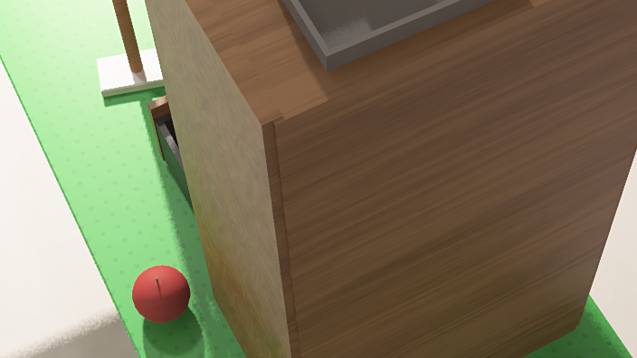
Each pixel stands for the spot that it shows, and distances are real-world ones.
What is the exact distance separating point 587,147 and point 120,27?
718mm

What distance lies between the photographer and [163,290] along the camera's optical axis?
1.488 m

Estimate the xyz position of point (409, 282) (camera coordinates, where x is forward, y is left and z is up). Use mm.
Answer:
(1165, -82, -94)

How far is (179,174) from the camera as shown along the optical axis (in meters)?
1.563

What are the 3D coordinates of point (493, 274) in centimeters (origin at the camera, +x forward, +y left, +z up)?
(124.9, -17.0, -9.2)

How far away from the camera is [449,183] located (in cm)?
104.6

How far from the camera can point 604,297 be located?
2319 mm

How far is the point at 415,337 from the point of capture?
4.200ft

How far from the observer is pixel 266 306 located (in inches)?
46.54

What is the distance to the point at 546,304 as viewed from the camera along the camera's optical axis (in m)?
1.391

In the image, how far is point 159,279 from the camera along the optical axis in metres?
1.494

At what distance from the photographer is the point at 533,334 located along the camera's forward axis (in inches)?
57.13

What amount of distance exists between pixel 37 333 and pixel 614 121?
4.815ft

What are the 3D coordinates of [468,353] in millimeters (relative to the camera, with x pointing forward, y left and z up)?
(1394, -162, -189)
